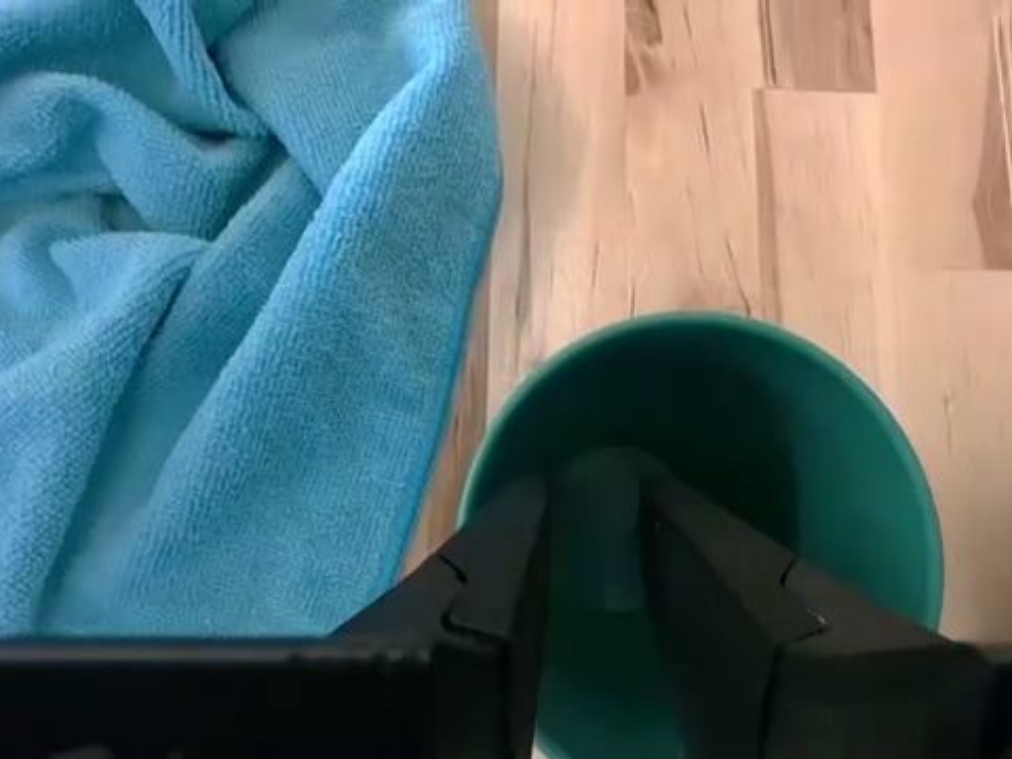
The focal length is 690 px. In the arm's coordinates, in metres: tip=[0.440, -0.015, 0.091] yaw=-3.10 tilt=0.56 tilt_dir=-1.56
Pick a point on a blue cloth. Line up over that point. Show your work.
Blue cloth: pixel (184, 180)
Going straight down, the gripper lands at: (571, 517)
Gap right in the picture: about -0.113 m
Gap up in the picture: about 0.096 m
Picture right, in the arm's axes = (cos(yaw), sin(yaw)) = (cos(-3.10), sin(-3.10)) = (-0.999, -0.042)
Picture up, in the arm's axes = (-sin(yaw), cos(yaw)) = (0.042, -0.999)
Move = gap right * picture right + gap up * picture up = -0.113 * (-0.999, -0.042) + 0.096 * (0.042, -0.999) = (0.117, -0.091) m
Target = tip + move = (0.440, -0.015) + (0.117, -0.091) = (0.557, -0.106) m
Length of the move = sqrt(0.117^2 + (-0.091)^2) = 0.148 m
Lined up before the move (within 0.02 m)? 0.148 >= 0.02, so no
